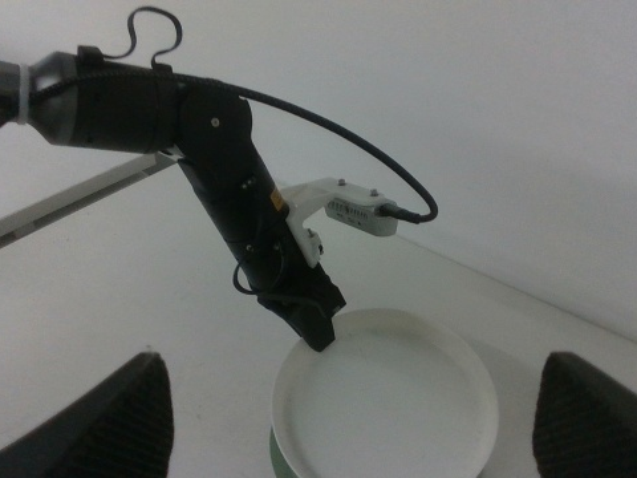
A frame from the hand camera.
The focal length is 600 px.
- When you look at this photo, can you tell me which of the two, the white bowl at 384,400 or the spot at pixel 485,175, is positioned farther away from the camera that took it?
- The spot at pixel 485,175
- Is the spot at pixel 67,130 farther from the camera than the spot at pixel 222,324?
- No
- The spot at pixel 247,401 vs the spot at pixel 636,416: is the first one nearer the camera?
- No
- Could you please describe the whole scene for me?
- A black robot arm with a white bracket and a cable reaches down towards a round white dish, with something green partly visible beneath the dish. The surroundings are pale and plain, and a metal strip runs behind the arm on the left. Two dark, blurry gripper fingers show at the lower corners.
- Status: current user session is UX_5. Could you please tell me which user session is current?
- The current user session is UX_5.
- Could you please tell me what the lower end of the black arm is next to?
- It is next to the rim of the round white dish.
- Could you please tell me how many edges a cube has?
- Twelve edges.
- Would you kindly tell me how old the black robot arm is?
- Sorry, the photo can't show that.
